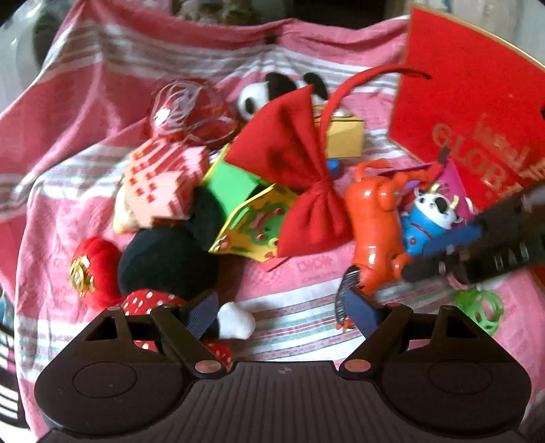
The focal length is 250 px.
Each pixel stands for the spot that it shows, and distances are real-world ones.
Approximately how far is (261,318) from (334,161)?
22.4cm

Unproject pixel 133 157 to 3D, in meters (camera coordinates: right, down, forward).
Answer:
(-0.141, -0.071, 0.203)

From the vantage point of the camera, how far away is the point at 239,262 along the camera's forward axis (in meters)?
0.278

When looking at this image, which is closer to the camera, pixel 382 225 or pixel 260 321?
pixel 382 225

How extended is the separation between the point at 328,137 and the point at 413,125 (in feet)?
0.517

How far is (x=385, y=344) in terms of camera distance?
0.068m

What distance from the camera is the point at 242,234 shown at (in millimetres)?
240

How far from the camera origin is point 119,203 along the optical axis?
228 mm

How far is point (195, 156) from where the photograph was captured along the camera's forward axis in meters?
0.233

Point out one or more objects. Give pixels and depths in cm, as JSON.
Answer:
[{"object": "red bow headband", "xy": [300, 177], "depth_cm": 21.1}, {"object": "horse", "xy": [375, 232], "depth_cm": 21.7}, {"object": "black mouse plush", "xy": [167, 259], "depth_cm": 19.8}, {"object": "red rose ball", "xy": [191, 112], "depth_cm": 31.4}, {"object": "green lattice ball", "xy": [480, 310], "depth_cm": 21.0}, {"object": "pixel heart", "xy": [164, 184], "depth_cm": 20.0}]

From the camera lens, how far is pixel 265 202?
0.767ft

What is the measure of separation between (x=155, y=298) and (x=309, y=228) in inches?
5.76

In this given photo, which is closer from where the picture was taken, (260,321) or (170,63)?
(260,321)

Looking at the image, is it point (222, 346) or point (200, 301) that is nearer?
point (200, 301)

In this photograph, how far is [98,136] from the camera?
28.0 cm

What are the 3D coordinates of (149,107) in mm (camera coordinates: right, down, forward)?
(-198, -185, 308)

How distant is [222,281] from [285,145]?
158 millimetres

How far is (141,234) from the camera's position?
8.43 inches
